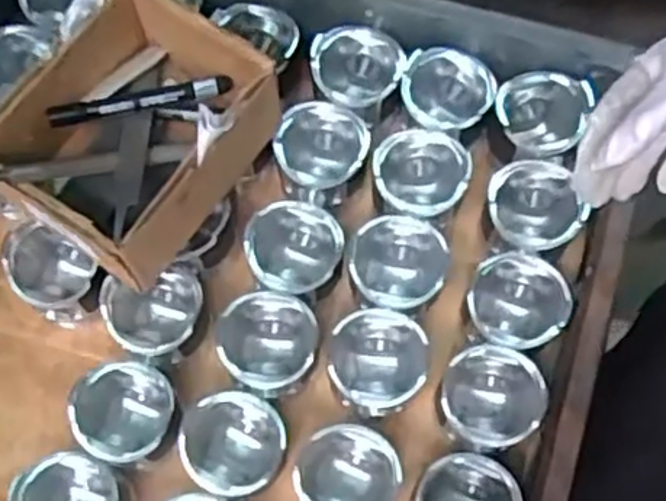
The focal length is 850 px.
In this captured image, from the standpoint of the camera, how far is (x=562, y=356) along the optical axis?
0.709 meters

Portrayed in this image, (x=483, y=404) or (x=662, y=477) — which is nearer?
(x=662, y=477)

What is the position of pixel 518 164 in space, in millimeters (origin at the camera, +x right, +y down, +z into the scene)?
(158, -71, 740)

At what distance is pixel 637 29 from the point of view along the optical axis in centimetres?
142.5

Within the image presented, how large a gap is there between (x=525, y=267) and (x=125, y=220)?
12.94 inches

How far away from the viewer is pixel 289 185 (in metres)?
0.771

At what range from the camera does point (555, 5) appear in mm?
1422

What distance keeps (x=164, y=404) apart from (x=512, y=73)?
435 millimetres

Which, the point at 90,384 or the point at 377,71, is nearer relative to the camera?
the point at 90,384

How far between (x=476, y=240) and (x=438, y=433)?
0.604 ft

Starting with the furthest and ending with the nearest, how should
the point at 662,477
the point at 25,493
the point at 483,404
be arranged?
1. the point at 483,404
2. the point at 25,493
3. the point at 662,477

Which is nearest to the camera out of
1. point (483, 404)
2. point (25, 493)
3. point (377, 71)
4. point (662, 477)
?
point (662, 477)

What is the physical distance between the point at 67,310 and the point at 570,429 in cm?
42.3

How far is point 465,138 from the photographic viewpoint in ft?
2.536

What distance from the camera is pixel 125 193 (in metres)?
0.639

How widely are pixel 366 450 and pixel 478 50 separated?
1.250 ft

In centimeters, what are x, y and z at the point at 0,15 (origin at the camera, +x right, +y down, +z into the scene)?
(-31.2, -21.8, 82.2)

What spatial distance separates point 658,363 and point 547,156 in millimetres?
238

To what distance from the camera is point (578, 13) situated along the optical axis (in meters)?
1.419

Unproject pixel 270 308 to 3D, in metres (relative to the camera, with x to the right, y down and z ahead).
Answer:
(-0.052, 0.050, 0.715)

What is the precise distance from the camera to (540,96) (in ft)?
2.576

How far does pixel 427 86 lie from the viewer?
813 millimetres
